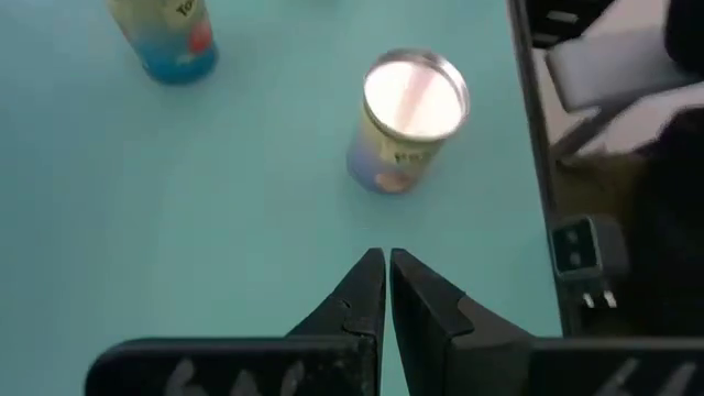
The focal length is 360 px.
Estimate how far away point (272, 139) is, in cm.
30.1
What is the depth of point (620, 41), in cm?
30.8
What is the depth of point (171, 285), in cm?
24.9
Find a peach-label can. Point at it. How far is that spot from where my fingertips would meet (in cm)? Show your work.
Where the fingertips would meet: at (388, 263), depth: about 11.0 cm
Peach-label can: at (409, 110), depth: about 21.7 cm
Forward = object depth - fingertip depth = 21.7 - 11.0 = 10.7 cm
Right of the fingertips: about 2.3 cm
Down from the fingertips: about -7.4 cm
Total distance = sqrt(forward^2 + right^2 + down^2) = sqrt(10.7^2 + 2.3^2 + (-7.4)^2) = 13.2 cm
